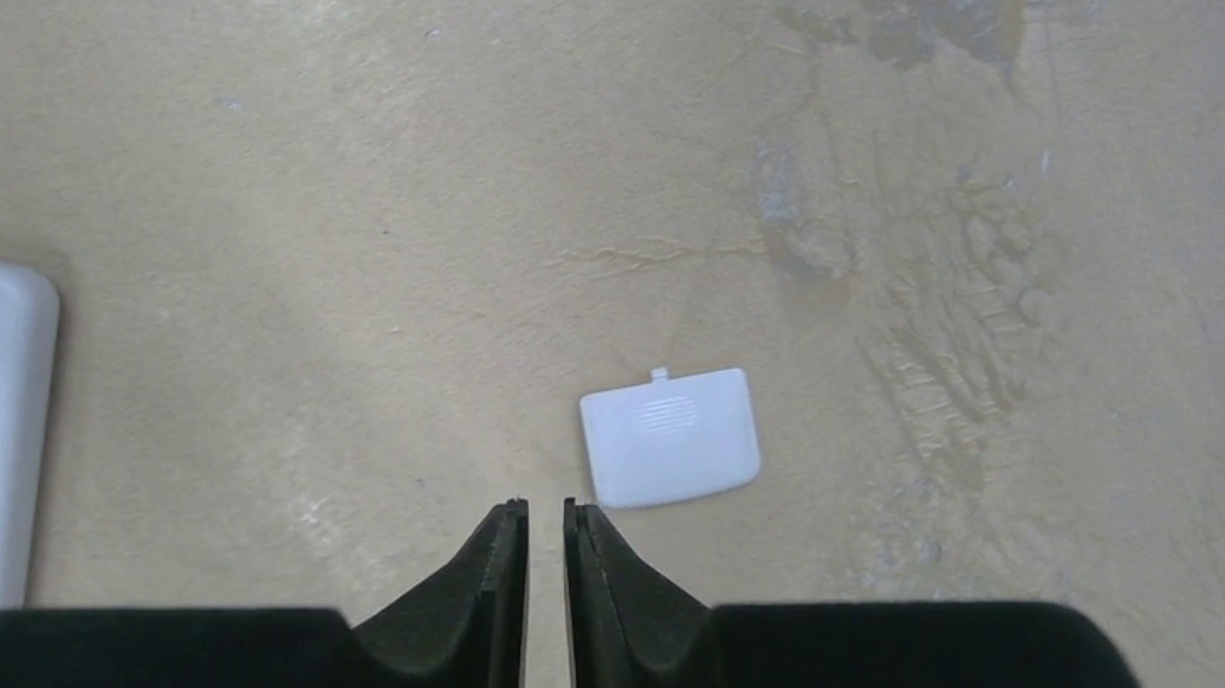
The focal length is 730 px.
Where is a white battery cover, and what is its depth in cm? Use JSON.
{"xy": [672, 440], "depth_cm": 21.4}
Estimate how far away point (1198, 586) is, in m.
0.236
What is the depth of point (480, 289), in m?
0.207
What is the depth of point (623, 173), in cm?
20.6
